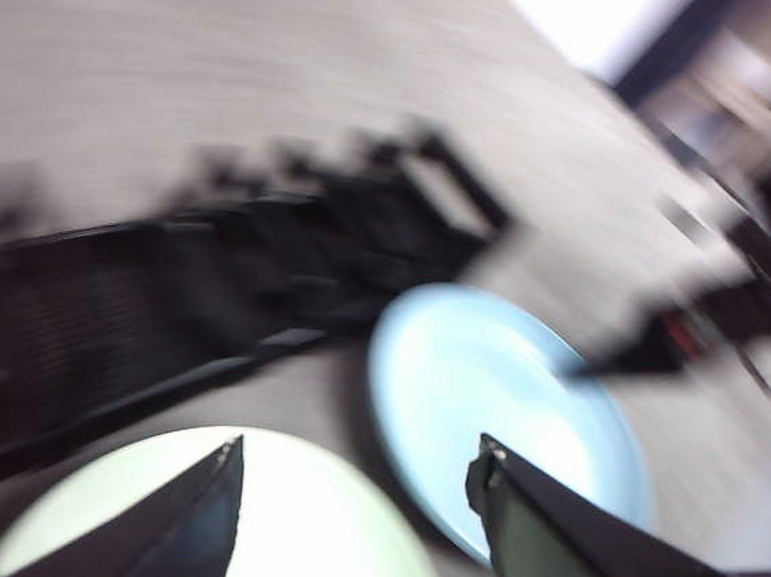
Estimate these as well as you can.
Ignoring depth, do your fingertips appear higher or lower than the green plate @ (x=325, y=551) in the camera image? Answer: higher
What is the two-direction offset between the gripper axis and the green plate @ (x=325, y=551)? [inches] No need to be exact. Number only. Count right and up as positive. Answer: [-1, -6]
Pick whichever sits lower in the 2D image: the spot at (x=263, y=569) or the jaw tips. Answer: the spot at (x=263, y=569)
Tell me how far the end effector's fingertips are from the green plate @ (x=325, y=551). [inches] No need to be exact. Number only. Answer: 8
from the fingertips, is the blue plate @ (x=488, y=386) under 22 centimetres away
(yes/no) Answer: no
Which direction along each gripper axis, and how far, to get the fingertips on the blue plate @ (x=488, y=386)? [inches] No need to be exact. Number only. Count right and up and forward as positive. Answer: [4, -5, 11]
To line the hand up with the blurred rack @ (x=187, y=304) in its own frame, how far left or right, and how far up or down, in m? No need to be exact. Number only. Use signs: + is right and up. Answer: [-0.10, -0.04]
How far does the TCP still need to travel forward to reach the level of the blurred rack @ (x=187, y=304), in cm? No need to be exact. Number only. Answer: 22
